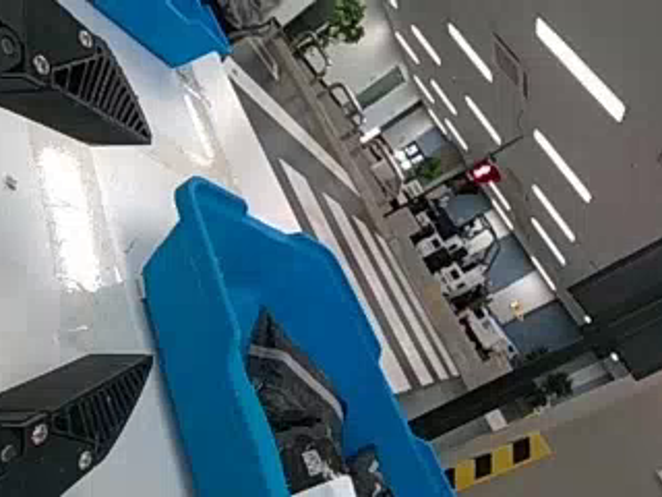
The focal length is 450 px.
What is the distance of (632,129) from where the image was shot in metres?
4.120

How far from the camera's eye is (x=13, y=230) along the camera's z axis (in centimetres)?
23.2

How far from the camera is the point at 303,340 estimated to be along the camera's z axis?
443 mm

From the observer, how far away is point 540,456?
2.076 m

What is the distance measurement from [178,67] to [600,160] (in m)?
5.533

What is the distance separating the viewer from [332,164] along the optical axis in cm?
662.8

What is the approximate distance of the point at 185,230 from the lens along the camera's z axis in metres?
0.257

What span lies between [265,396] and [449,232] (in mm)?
9256

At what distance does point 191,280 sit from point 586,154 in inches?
236.44

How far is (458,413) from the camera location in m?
1.555

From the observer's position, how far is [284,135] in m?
4.816

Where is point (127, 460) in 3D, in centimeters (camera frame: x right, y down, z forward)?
(-10.2, 10.6, 21.9)

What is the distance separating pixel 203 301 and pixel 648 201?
5.499 meters

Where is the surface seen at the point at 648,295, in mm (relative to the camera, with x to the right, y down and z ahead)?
(986, 145, 1444)

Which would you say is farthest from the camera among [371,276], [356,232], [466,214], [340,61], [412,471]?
[466,214]

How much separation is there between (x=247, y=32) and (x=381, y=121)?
5.810 meters

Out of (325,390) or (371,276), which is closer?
(325,390)

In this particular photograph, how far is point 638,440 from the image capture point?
195.0 centimetres

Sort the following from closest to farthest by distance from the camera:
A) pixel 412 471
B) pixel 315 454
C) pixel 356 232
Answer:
pixel 315 454, pixel 412 471, pixel 356 232

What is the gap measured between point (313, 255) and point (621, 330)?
135.1 centimetres

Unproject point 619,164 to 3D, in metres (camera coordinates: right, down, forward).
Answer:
(2.956, -0.862, 4.742)

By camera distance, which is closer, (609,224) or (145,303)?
(145,303)

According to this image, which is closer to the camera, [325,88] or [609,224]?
[609,224]
